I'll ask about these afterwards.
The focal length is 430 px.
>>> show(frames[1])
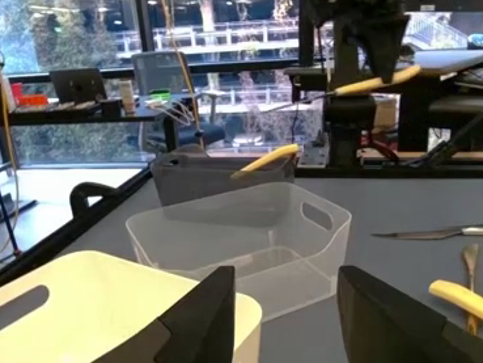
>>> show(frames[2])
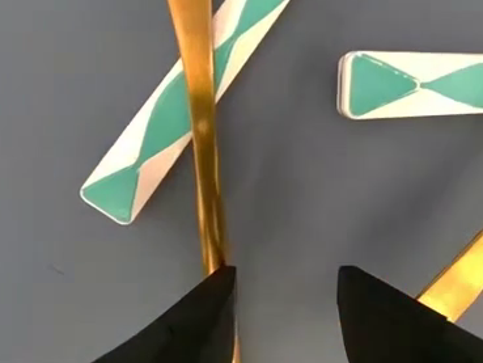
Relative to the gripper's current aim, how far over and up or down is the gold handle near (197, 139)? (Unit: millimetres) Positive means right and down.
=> -22, -36
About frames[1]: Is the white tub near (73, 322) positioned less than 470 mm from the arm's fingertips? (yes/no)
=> yes
